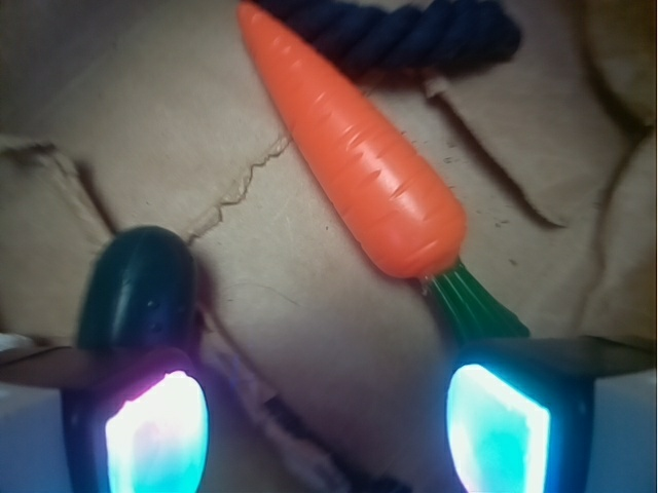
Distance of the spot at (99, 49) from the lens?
About 9.7 cm from the camera.
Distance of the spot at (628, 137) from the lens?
About 10.4 cm from the camera.
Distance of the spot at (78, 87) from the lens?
About 9.7 cm from the camera.
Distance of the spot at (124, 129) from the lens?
About 9.8 cm from the camera.
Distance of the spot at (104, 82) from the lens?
About 9.8 cm from the camera.
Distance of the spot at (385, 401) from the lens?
About 9.4 cm from the camera.
